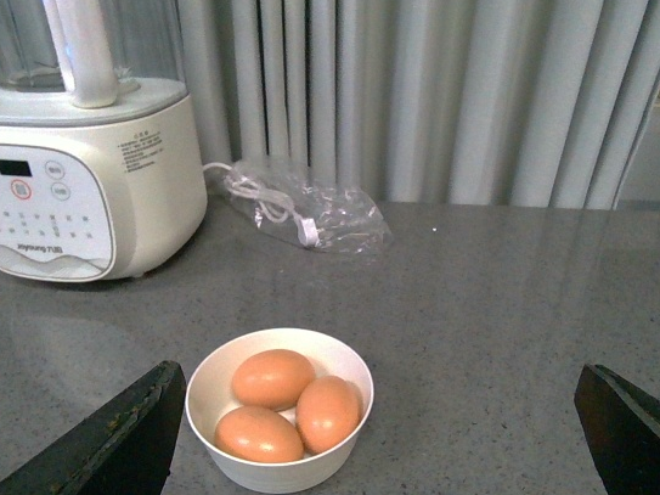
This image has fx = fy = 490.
Under 10 cm from my fingertips to the egg seen at x=274, y=377? Format: JSON Answer: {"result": false}
Is the white bowl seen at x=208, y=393 less than 10 cm from the gripper's fingertips? Format: JSON Answer: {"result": false}
